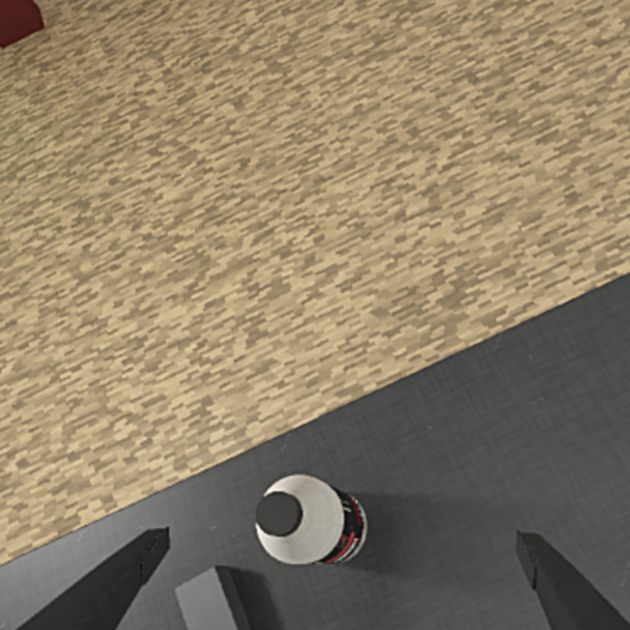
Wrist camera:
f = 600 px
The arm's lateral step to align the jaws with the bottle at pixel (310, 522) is 38mm left.
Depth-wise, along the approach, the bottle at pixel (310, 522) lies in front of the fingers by 241mm.
